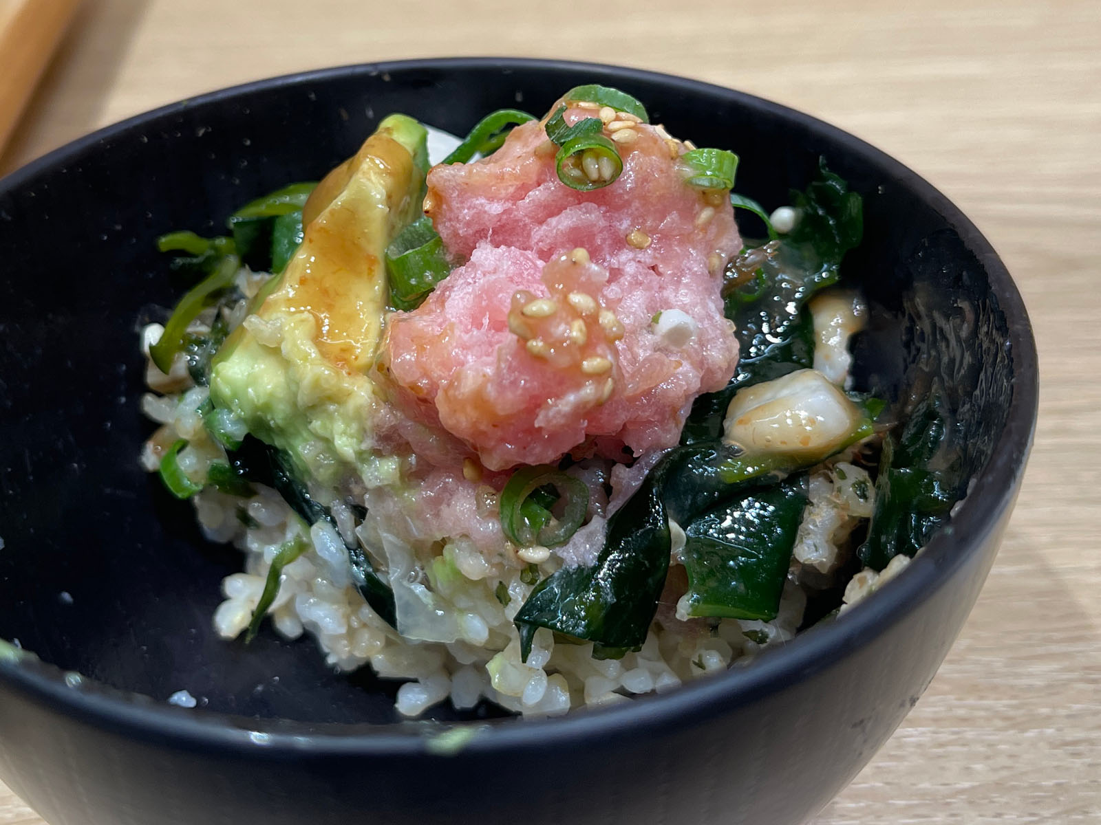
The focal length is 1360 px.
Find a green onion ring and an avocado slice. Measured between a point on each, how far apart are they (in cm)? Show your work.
Green onion ring: at (415, 264), depth ≈ 16.2 cm
Avocado slice: at (326, 313), depth ≈ 16.3 cm
Gap across the image ≈ 1.2 cm
Depth gap = 16.3 - 16.2 = 0.1 cm
Distance = sqrt(gap across the image^2 + depth gap^2) = sqrt(1.2^2 + 0.1^2) = 1.2 cm
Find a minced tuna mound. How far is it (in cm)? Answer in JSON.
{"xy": [566, 305], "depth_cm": 14.3}
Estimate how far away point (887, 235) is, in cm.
17.5
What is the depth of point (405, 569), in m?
0.165
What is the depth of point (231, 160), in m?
0.195
